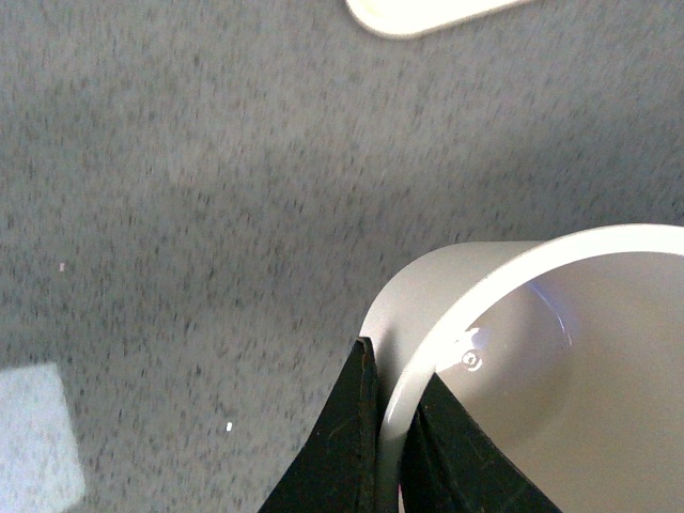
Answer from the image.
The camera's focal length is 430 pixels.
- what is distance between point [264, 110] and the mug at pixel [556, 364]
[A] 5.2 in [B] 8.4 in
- [B]
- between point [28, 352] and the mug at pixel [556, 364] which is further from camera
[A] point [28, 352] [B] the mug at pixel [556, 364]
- [A]
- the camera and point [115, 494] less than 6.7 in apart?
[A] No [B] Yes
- [A]
